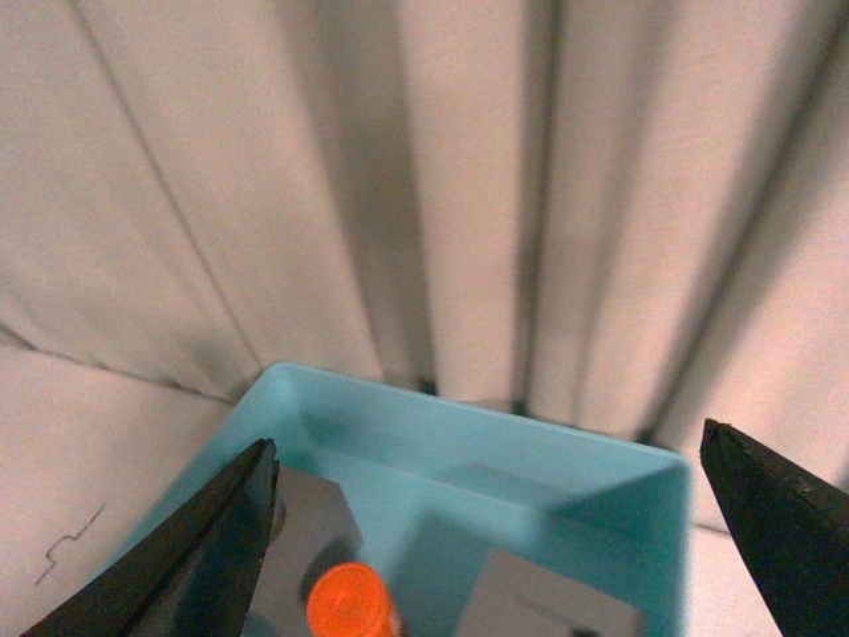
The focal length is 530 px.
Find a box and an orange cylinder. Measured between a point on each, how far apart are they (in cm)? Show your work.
Box: at (531, 459), depth ~ 35.8 cm
Orange cylinder: at (349, 601), depth ~ 29.0 cm
Gap in the image plane ~ 12.9 cm
Depth gap = 35.8 - 29.0 = 6.8 cm
Straight-line distance = sqrt(gap in the image plane**2 + depth gap**2) = sqrt(12.9**2 + 6.8**2) = 14.6 cm
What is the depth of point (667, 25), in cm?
17.8
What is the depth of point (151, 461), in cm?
48.5
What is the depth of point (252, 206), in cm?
30.1
